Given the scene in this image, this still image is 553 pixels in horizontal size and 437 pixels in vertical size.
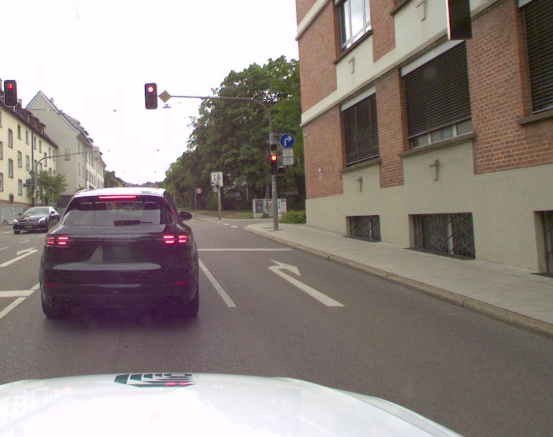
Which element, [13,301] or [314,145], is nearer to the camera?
[13,301]

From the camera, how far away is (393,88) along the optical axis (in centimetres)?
1359

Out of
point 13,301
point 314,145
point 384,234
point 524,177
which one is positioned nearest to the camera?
point 13,301

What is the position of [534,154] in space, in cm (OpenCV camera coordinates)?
(410, -109, 943)

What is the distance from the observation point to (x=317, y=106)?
62.4 feet

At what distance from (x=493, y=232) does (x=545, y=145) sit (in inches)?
75.0

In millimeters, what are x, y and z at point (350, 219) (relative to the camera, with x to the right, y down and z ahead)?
(2182, 12, 16998)

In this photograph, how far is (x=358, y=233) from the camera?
1686 centimetres

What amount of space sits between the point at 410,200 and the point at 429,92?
2611 millimetres

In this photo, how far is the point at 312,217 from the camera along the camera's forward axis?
20.2 m

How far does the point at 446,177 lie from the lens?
459 inches

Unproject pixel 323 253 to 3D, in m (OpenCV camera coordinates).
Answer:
(0.99, 0.82, 12.57)

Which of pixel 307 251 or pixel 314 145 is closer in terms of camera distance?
pixel 307 251

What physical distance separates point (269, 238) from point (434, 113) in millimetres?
7283

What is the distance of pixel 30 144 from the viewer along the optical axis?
48532 millimetres

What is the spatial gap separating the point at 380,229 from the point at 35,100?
2439 inches

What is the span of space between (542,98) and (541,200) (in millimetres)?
1734

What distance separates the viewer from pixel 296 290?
8094mm

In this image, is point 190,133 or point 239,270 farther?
point 190,133

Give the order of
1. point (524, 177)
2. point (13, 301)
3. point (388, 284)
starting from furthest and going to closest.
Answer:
point (524, 177) > point (388, 284) > point (13, 301)

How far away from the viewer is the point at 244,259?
11824 mm

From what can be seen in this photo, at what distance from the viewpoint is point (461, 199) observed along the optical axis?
11.3 meters

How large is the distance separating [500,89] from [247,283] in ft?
19.2
